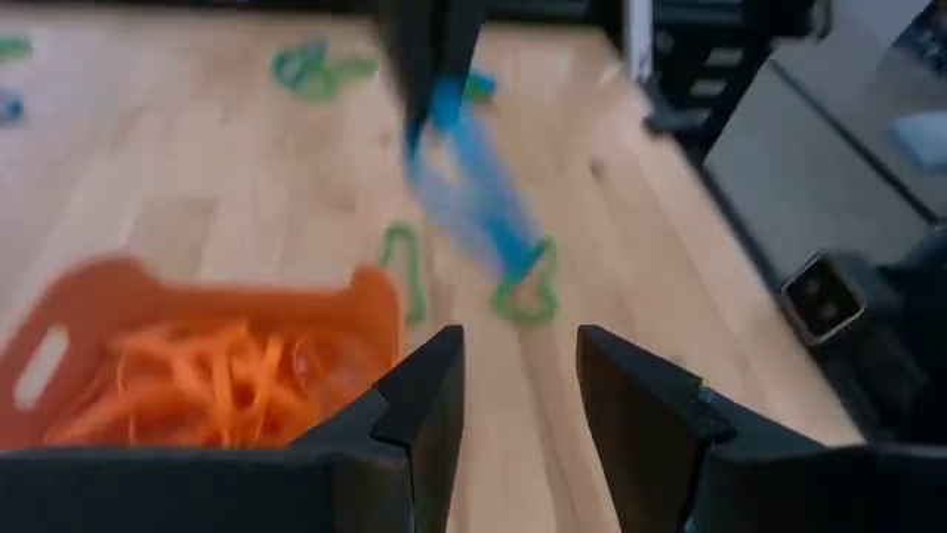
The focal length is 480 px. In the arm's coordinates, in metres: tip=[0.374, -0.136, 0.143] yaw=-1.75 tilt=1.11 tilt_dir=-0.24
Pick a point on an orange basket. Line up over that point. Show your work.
Orange basket: at (107, 298)
Going straight down, the gripper lands at: (461, 532)
Offset right in the picture ≈ -0.174 m
Offset up in the picture ≈ 0.082 m
Picture right, in the arm's axes = (cos(yaw), sin(yaw)) = (cos(-1.75), sin(-1.75)) = (-0.178, -0.984)
Picture up, in the arm's axes = (-sin(yaw), cos(yaw)) = (0.984, -0.178)
Move = offset right · picture right + offset up · picture up = -0.174 · (-0.178, -0.984) + 0.082 · (0.984, -0.178) = (0.112, 0.157) m
Target = tip + move = (0.374, -0.136) + (0.112, 0.157) = (0.486, 0.021) m
Distance to move = √(0.112² + 0.157²) = 0.193 m
Lined up before moving (within 0.02 m)? 0.193 ≥ 0.02, so no
